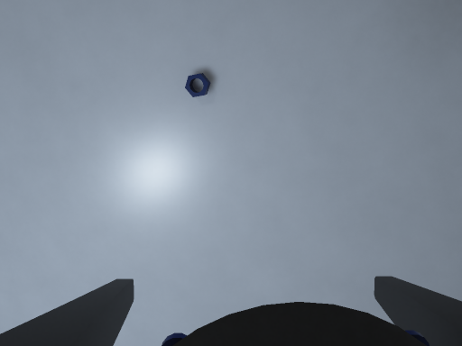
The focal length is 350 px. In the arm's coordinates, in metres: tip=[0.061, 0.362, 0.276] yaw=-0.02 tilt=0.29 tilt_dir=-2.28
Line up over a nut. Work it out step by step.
Nut: at (190, 85)
Where the gripper would land: (279, 146)
Gap right in the picture ≈ -0.083 m
Gap up in the picture ≈ 0.055 m
Picture right, in the arm's axes = (cos(yaw), sin(yaw)) = (cos(-0.02), sin(-0.02)) = (1.000, -0.020)
Picture up, in the arm's axes = (-sin(yaw), cos(yaw)) = (0.020, 1.000)
Move = gap right × picture right + gap up × picture up = -0.083 × (1.000, -0.020) + 0.055 × (0.020, 1.000) = (-0.082, 0.057) m
Goal = tip + move = (0.061, 0.362) + (-0.082, 0.057) = (-0.021, 0.419) m
Distance to move = √((-0.082)² + 0.057²) = 0.100 m
Lined up before the move (within 0.02 m)? 0.100 ≥ 0.02, so no
